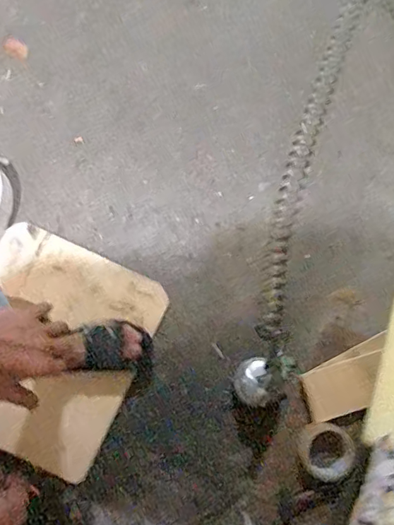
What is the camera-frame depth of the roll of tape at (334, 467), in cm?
84.7
